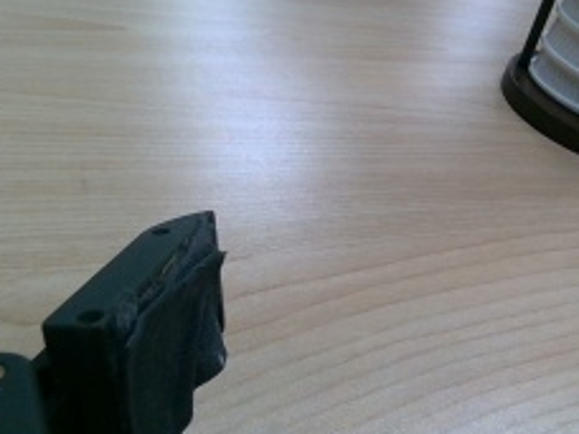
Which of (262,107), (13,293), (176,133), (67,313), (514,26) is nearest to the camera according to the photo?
(67,313)

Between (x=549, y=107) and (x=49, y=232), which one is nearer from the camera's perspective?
(x=49, y=232)

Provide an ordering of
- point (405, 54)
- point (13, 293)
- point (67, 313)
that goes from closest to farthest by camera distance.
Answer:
point (67, 313)
point (13, 293)
point (405, 54)

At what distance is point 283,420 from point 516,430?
0.061 metres

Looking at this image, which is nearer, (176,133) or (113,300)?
(113,300)

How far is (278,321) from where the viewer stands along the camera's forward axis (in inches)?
6.00

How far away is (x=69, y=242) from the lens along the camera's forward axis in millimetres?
163

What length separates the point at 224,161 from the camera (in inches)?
7.97

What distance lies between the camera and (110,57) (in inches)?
9.61

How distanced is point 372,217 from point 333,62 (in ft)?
0.385

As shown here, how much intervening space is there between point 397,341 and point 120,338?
100 millimetres

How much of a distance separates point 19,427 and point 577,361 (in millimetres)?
151

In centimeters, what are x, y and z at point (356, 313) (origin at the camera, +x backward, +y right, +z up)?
(-15.8, 2.0, -2.8)

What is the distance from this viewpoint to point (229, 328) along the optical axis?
0.487 ft

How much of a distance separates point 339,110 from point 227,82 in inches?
1.93

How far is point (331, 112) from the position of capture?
0.791 ft

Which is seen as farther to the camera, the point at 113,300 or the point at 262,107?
the point at 262,107

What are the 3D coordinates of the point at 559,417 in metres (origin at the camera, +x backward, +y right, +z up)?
(-0.139, 0.074, -0.055)

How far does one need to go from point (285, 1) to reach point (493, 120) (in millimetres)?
144

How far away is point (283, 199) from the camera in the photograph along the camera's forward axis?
0.192m

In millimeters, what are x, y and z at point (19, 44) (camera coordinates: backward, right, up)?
(-239, -105, 68)

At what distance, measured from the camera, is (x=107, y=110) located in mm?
214

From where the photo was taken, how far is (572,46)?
0.256 metres
